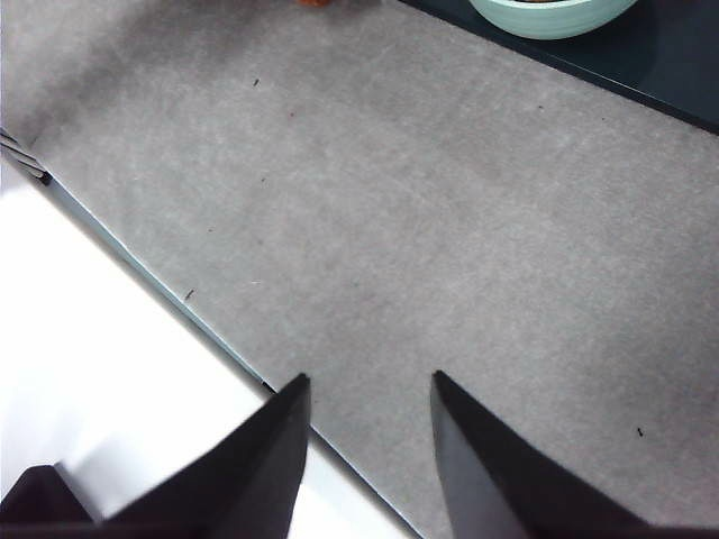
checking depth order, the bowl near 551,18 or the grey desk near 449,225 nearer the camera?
The nearer one is the bowl.
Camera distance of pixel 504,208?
28.3 cm from the camera.
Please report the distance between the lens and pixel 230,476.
I'd estimate 7.8 cm.
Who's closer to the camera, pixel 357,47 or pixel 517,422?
Pixel 517,422 is closest.
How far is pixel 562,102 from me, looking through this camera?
Around 28.7 cm.
